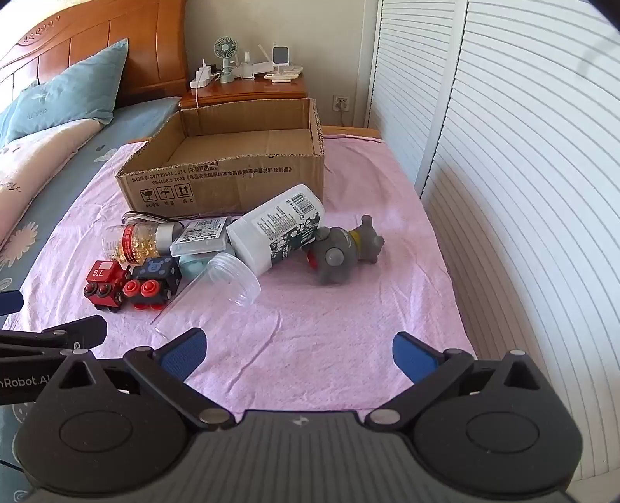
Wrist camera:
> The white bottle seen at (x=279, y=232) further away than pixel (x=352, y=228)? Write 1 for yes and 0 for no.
0
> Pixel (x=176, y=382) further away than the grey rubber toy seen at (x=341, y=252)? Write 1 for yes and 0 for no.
0
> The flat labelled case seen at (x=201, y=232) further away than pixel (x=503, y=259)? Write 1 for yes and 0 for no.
0
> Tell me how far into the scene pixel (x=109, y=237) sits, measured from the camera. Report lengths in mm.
259
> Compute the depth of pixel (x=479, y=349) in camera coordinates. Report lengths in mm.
477
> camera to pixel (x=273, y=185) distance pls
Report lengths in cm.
31.5
